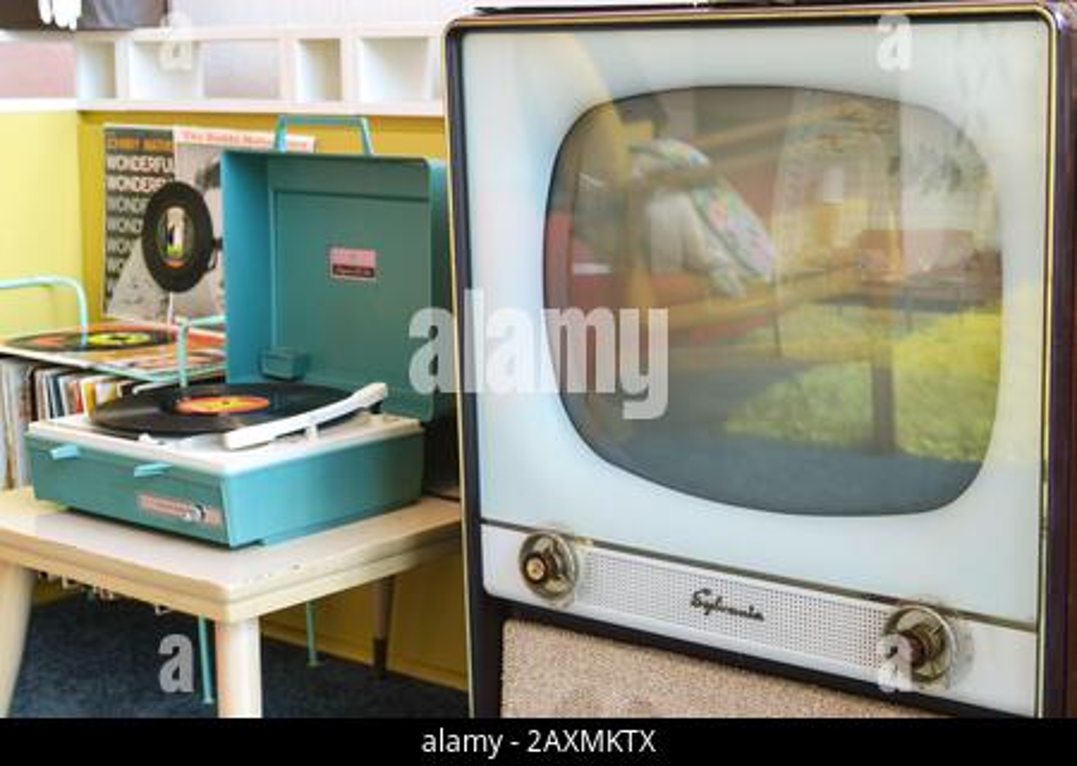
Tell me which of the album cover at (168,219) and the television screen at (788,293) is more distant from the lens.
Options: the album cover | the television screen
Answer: the album cover
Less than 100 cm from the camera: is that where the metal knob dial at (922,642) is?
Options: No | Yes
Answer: No
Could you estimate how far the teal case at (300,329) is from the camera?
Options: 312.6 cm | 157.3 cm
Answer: 312.6 cm
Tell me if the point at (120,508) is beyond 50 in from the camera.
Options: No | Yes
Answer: Yes
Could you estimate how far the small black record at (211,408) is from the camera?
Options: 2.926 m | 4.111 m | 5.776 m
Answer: 2.926 m
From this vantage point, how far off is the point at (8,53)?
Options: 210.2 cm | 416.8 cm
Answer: 416.8 cm
